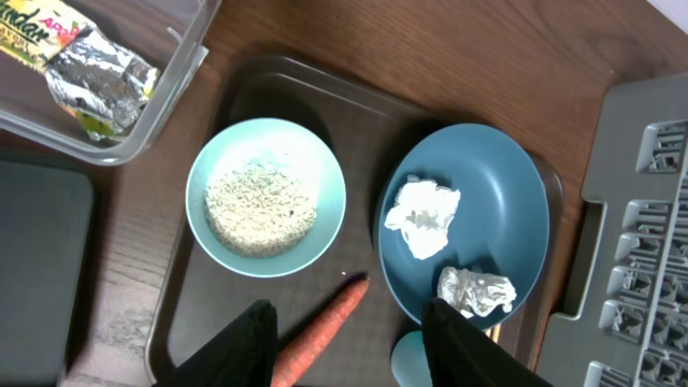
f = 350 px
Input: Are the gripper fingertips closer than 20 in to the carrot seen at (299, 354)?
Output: Yes
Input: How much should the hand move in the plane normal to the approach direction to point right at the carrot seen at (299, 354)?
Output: Move 1.6 in left and 7.1 in down.
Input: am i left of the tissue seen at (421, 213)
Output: Yes
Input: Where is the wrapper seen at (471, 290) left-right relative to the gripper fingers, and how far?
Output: Just about 4.8 in right.
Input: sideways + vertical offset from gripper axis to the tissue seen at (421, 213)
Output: Go 2.8 in right and 3.6 in down.
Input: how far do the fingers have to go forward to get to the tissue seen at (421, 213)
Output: About 8.6 in, forward only.
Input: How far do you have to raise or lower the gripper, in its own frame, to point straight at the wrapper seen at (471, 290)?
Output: It's 6.4 in down in the gripper's frame.
